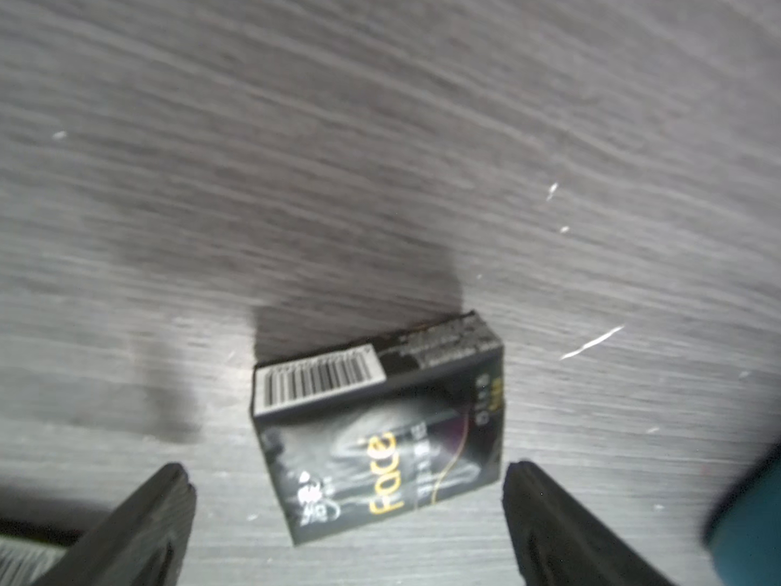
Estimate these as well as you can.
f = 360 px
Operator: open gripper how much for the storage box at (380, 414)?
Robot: Approximately 6.0 centimetres.
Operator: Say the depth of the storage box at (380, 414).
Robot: 8.4 centimetres from the camera.
